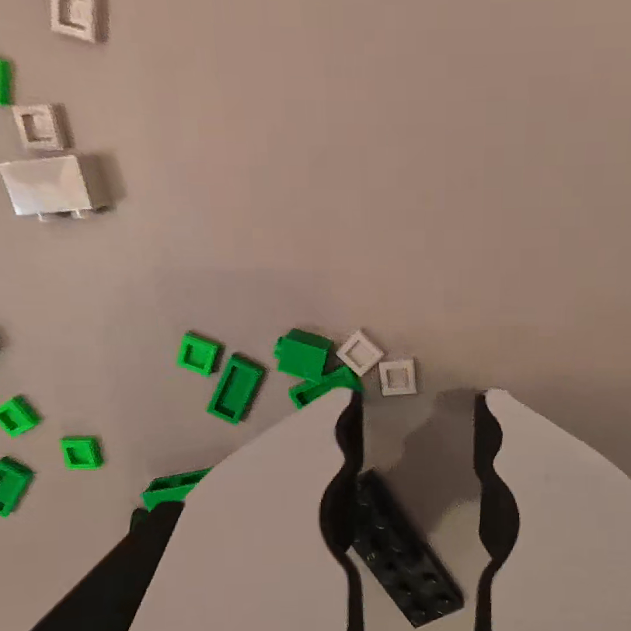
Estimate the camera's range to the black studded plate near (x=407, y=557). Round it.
6 inches
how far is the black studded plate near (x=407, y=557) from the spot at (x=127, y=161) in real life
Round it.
4 inches
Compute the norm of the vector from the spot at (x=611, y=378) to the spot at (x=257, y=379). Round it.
3 inches
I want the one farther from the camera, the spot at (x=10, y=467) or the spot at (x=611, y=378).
the spot at (x=10, y=467)
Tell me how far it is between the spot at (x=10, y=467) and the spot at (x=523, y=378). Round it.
5 inches
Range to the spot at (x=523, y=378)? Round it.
5 inches
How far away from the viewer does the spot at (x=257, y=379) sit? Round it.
6 inches
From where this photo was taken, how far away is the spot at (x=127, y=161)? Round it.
6 inches
